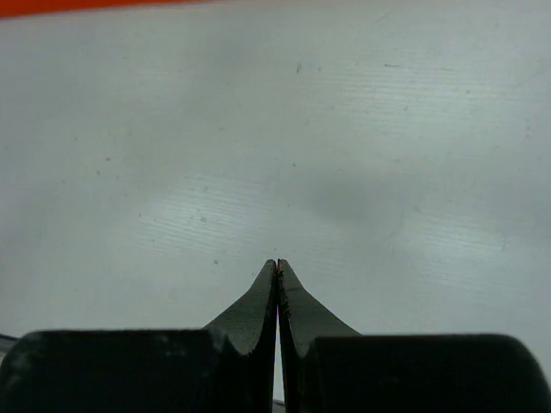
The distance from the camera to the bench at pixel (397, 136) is 254 millimeters.
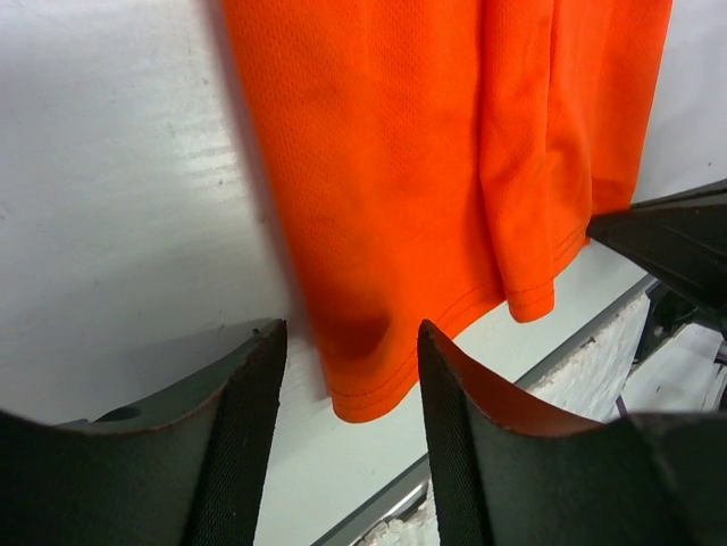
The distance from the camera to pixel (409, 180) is 160 millimeters.
